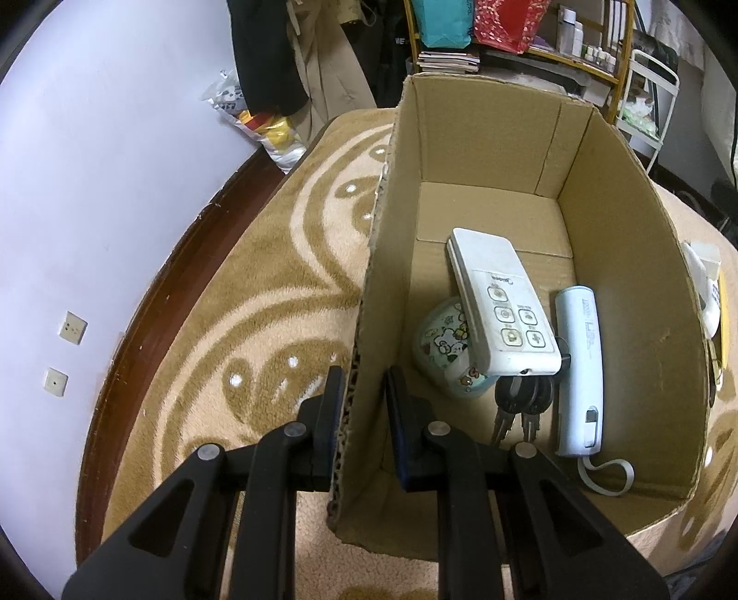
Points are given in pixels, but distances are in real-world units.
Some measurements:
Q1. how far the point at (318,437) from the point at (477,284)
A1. roughly 12.1 cm

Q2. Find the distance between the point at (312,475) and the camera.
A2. I'd say 6.4 cm.

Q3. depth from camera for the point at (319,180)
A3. That's 31.2 cm.

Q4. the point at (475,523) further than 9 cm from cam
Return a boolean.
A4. false

